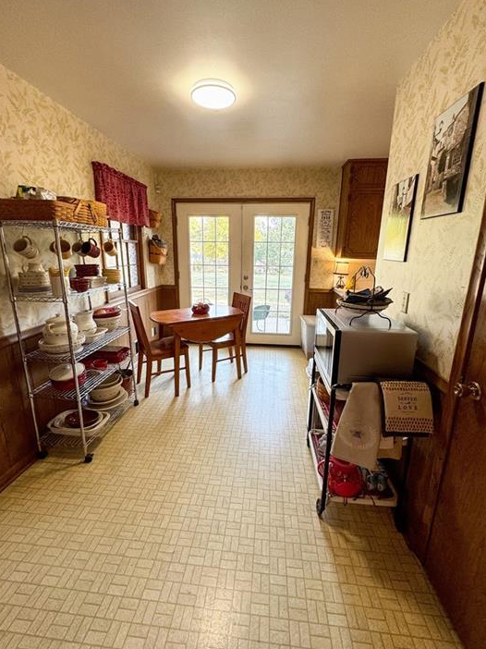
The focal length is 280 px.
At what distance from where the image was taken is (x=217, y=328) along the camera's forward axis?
2.92m

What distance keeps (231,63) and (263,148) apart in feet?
4.84

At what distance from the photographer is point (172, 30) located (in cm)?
131

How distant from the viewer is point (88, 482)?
182cm

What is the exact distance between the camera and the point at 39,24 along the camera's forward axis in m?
1.28

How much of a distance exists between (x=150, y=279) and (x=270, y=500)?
10.2ft

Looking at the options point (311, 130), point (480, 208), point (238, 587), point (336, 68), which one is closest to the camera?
point (480, 208)

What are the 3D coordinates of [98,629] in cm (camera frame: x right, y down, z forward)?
(-57, 119, 113)

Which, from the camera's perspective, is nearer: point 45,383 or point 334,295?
point 45,383

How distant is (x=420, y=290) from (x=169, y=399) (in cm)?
229

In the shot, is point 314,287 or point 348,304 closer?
point 348,304

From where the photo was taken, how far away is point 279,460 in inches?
79.9

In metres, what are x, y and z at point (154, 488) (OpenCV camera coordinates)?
(-0.55, 1.01, 1.77)

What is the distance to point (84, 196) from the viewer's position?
2.40 metres

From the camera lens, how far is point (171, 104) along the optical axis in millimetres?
2002

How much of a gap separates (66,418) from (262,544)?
166 centimetres

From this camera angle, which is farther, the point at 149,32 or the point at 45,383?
the point at 45,383

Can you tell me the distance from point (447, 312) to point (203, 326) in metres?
2.06

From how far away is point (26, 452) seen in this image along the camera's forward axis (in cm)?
192

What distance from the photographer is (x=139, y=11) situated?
120cm

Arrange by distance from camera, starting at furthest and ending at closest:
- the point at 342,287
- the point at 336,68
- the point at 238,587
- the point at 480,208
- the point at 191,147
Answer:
the point at 342,287 → the point at 191,147 → the point at 336,68 → the point at 238,587 → the point at 480,208

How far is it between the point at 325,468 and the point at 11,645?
145cm

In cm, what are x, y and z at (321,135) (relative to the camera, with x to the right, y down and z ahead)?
(74, -178, 258)
